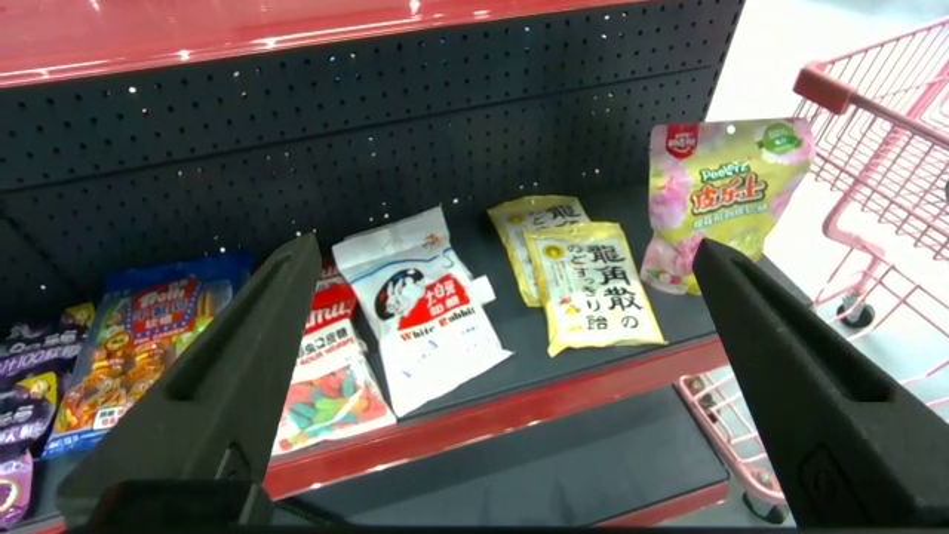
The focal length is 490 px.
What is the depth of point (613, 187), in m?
0.74
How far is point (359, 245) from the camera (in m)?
0.58
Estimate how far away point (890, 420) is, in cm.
7.4
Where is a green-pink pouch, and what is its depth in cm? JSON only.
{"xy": [727, 200], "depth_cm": 52.8}
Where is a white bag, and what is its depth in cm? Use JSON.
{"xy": [423, 304], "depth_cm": 54.5}
